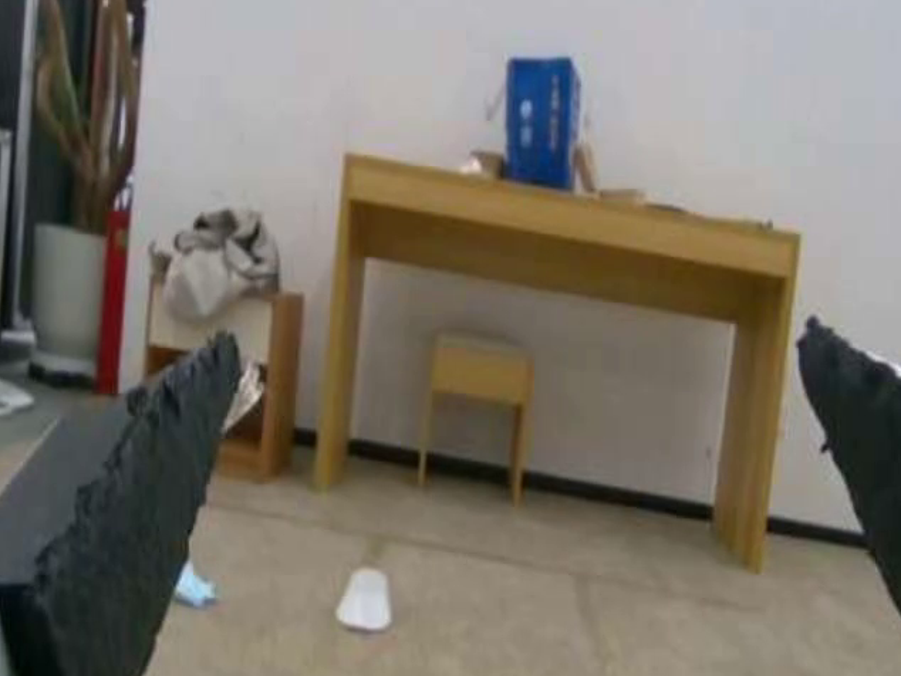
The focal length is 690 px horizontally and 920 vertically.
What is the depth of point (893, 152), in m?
2.418
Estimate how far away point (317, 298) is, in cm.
255.1
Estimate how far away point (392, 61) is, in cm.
249.1
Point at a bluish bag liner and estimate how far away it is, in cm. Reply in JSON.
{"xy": [545, 84], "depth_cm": 210.1}
